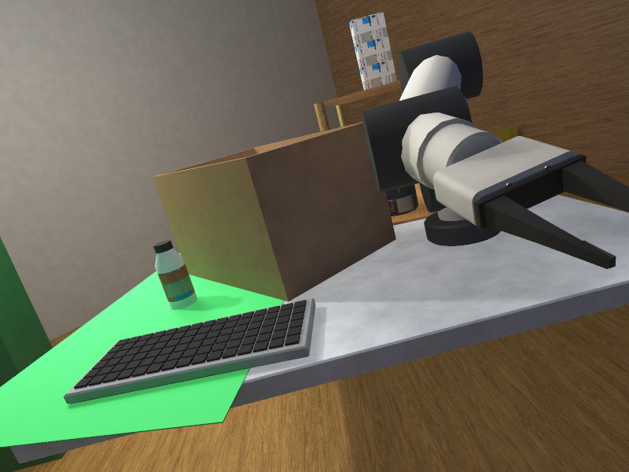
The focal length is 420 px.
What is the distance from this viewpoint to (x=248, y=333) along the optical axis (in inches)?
20.78

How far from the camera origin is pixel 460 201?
0.338 metres

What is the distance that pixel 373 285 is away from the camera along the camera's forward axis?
0.615 metres

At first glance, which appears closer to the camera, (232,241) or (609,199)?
(609,199)

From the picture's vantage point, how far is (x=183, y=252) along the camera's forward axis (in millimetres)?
900

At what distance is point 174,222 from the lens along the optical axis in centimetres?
87.6

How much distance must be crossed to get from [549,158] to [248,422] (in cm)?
142.8

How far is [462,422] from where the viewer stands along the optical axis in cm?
123.5

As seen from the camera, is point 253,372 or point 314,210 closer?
point 253,372

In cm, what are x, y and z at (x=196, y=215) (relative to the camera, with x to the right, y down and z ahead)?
(-21.5, -3.7, 77.6)

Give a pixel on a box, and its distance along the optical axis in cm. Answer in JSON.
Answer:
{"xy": [373, 50], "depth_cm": 111.8}

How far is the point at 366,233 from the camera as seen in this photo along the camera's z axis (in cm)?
73.7

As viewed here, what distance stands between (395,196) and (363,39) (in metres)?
0.475

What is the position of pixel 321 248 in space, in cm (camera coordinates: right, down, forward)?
(1.2, 1.9, 67.4)

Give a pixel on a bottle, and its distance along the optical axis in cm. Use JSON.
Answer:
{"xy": [174, 276], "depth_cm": 71.6}

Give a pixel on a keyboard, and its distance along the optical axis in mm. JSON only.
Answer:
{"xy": [200, 351], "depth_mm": 516}

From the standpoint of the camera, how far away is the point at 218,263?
0.783 meters

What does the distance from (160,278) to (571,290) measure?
23.65 inches

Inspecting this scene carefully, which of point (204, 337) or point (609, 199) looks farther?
point (204, 337)

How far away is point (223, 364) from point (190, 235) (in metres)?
0.408
